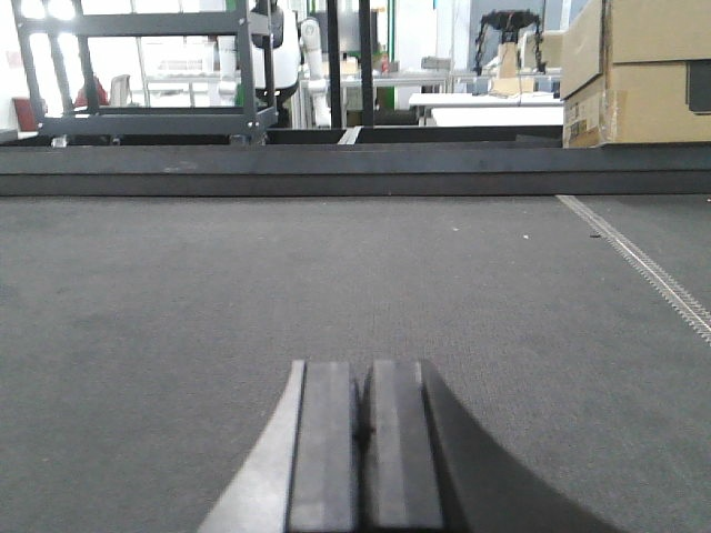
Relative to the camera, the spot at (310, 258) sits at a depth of 676 millimetres.
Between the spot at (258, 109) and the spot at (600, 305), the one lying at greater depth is the spot at (258, 109).
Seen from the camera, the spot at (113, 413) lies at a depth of 395 millimetres.
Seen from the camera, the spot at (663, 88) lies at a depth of 819 millimetres.
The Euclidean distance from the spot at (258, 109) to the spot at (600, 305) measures 1346 millimetres.
